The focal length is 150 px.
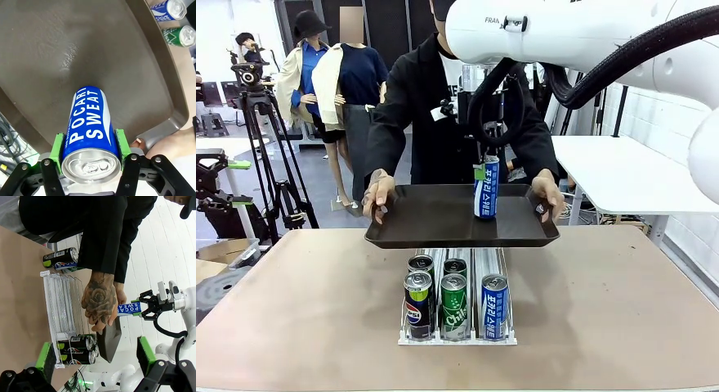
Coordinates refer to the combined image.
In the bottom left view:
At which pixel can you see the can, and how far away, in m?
[128,308], 0.644 m

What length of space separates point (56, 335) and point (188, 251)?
2.11 m

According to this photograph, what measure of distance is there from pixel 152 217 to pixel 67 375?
2305 mm

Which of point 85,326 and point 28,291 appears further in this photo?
point 85,326

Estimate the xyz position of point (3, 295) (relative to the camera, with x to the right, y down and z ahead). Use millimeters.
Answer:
(-258, 3, 367)

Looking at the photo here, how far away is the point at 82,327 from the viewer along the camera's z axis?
2.844 feet

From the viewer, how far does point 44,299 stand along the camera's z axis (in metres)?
0.56

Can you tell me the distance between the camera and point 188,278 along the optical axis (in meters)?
1.89

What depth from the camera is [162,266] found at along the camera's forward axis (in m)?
1.99

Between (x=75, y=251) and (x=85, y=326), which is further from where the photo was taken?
(x=85, y=326)

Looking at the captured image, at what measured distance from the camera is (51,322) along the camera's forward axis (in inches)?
22.55

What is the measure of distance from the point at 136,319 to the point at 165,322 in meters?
0.41

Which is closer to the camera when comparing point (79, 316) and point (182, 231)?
point (79, 316)

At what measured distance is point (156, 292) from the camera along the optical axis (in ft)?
6.57

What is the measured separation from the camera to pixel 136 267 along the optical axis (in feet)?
6.84

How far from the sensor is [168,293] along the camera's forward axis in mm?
572

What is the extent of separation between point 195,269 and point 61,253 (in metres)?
2.01

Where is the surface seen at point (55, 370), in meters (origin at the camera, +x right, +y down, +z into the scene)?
(-0.167, 0.302, 0.542)
